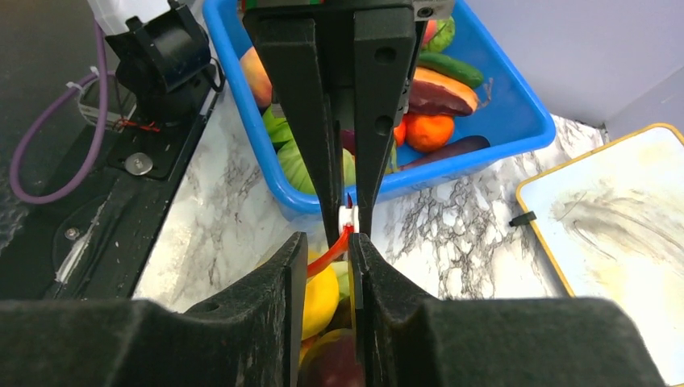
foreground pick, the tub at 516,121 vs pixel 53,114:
pixel 53,114
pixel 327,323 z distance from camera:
293 mm
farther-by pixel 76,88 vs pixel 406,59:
308 mm
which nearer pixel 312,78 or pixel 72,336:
pixel 72,336
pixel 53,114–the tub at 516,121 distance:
599 mm
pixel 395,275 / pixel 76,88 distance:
511 mm
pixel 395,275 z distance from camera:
96 mm
